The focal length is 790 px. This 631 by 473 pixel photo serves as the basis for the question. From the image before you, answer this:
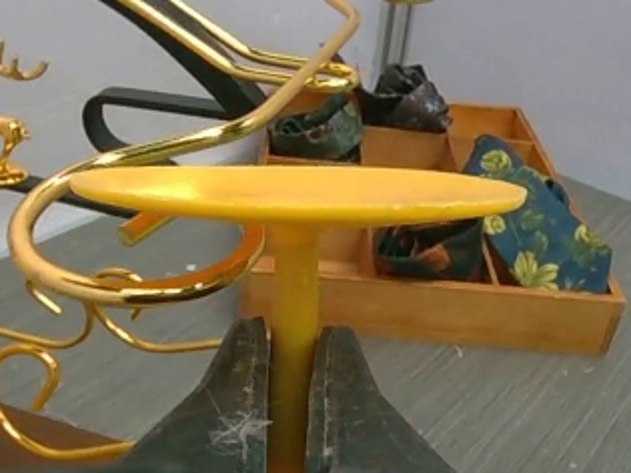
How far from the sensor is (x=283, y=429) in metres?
0.11

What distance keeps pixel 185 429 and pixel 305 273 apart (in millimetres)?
35

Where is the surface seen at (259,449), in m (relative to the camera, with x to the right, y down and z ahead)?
(-0.006, 0.024, 0.088)

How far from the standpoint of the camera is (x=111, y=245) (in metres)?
0.62

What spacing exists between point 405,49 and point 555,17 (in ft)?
0.61

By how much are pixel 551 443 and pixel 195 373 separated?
225mm

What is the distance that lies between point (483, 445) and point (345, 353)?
1.222 feet

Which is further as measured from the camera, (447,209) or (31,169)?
(31,169)

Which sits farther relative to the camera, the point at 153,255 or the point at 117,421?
the point at 153,255

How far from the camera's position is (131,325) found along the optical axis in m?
0.54

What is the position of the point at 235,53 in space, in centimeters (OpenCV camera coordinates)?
(-2.4, -5.4, 23.3)

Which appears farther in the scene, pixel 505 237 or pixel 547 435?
pixel 505 237

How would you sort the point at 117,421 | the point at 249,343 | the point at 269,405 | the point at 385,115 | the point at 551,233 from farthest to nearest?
the point at 385,115 → the point at 551,233 → the point at 117,421 → the point at 249,343 → the point at 269,405

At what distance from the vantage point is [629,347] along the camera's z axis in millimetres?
569

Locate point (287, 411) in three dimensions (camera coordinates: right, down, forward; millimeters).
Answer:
(-4, 25, 111)

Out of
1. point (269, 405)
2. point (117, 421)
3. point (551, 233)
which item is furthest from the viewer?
point (551, 233)

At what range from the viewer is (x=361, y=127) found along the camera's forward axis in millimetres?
747

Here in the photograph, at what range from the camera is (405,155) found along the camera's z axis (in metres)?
0.75

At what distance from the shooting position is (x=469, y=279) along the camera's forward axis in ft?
1.78

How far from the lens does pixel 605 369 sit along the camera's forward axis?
543 mm

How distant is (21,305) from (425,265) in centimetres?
28.1

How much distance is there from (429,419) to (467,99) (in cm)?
51.9

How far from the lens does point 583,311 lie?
53.6 cm
